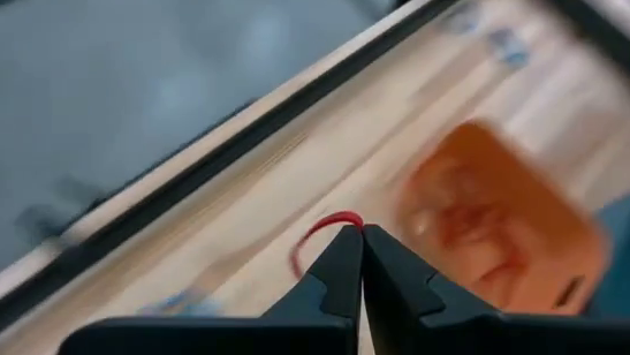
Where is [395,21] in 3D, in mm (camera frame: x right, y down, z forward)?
(113, -219, 518)

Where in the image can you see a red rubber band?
[325, 221]

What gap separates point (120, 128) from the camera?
1309 millimetres

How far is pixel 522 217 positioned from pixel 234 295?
35.0 centimetres

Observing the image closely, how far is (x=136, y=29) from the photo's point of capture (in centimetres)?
147.2

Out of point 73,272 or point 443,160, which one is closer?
point 73,272

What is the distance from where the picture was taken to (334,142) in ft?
1.483

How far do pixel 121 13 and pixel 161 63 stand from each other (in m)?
0.289

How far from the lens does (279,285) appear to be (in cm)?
38.6

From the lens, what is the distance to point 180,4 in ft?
5.103

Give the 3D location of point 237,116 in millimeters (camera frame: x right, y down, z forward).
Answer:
(-88, -69, 431)

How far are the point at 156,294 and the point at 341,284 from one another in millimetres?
349

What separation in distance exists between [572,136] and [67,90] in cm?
150.2

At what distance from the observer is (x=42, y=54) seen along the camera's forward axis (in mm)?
1367

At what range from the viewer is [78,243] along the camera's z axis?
352 millimetres

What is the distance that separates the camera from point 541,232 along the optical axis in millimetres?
438

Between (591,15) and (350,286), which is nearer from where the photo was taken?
(350,286)

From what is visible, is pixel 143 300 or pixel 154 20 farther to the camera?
pixel 154 20
